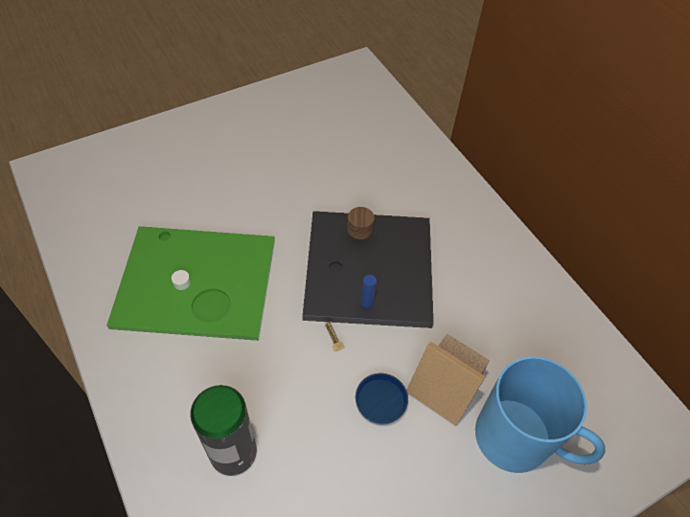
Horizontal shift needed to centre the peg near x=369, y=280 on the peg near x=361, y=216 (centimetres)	12.0
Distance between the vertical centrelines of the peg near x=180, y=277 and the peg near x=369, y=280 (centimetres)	24.4
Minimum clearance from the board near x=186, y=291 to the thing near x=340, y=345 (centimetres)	8.1
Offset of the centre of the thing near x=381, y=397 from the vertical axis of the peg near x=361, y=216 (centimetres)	25.0
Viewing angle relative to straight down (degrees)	35
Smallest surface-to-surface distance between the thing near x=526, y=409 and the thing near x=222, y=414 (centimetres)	25.0
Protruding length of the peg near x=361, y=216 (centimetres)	2.7
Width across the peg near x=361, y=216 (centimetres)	3.6
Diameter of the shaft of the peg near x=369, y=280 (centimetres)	1.6
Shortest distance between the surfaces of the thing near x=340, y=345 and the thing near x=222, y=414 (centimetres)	14.3
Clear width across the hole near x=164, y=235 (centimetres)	1.6
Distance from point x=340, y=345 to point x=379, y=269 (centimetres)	12.4
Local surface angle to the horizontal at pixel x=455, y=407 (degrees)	70
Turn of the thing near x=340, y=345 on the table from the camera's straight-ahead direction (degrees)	27
